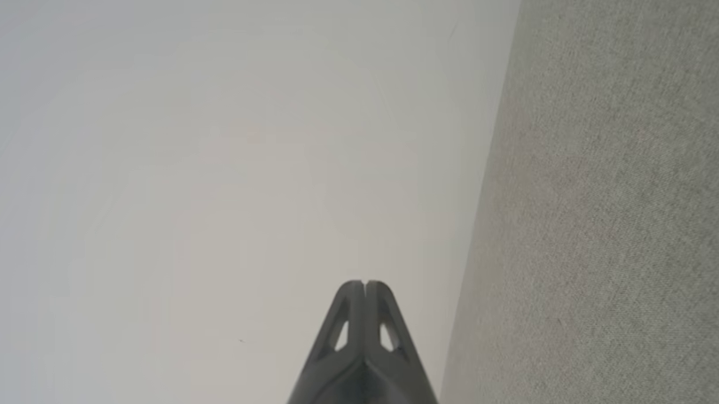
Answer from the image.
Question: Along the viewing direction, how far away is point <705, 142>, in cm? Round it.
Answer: approximately 15 centimetres

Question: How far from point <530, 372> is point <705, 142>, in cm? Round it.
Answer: approximately 18 centimetres

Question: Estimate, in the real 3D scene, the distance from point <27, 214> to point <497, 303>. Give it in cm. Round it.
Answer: approximately 53 centimetres

